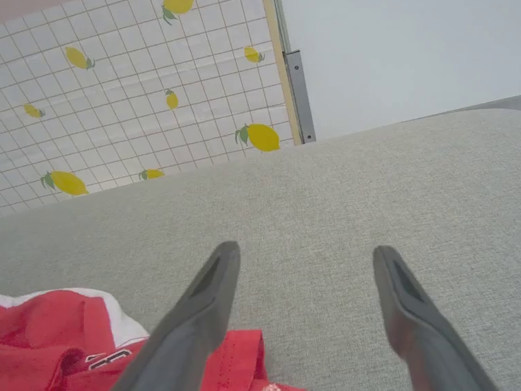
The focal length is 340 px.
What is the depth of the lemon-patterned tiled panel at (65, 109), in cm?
82.5
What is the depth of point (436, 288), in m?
0.213
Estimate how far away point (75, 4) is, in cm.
73.7
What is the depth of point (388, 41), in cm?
95.6
